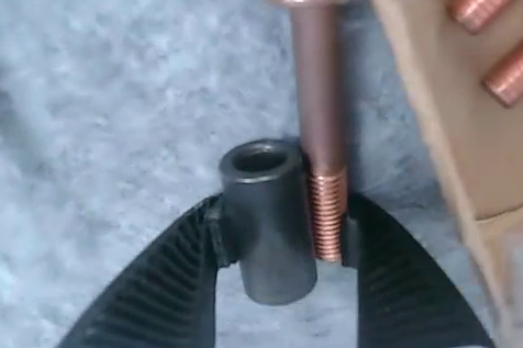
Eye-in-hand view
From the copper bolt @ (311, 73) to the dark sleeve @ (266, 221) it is 3.3 cm.
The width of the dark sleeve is 2.0 cm.
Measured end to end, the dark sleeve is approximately 3.7 cm.
